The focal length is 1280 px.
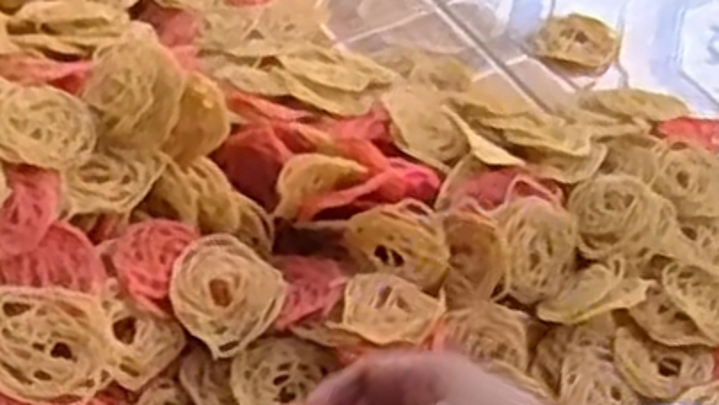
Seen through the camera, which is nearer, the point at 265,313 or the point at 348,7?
the point at 265,313

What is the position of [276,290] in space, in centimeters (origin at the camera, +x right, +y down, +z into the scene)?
(-4.5, 4.8, 71.5)

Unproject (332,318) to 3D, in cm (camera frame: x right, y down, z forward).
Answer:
(-1.4, 6.3, 69.9)

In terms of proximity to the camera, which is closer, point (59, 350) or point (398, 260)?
point (59, 350)

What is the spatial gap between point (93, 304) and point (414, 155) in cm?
21.9

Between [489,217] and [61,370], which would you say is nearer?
[61,370]

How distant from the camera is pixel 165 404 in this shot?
0.692 metres

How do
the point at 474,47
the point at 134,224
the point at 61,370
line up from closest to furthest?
the point at 61,370, the point at 134,224, the point at 474,47

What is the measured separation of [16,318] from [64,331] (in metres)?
0.023

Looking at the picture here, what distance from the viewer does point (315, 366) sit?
702 mm

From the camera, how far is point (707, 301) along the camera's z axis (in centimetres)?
75.8

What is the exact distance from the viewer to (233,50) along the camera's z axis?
0.911m

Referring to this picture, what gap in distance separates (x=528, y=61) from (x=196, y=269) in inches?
14.06

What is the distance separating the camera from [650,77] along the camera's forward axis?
3.062ft

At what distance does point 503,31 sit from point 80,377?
0.468 metres

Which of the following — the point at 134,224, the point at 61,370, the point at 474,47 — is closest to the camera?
the point at 61,370

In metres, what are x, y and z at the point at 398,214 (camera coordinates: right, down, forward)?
(0.023, 0.007, 0.733)

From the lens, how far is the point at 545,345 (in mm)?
737

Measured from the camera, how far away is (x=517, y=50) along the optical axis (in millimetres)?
962

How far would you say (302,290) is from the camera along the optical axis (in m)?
0.718

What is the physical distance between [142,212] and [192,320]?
0.079 metres

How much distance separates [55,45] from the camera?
2.768 feet

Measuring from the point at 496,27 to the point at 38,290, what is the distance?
17.97 inches
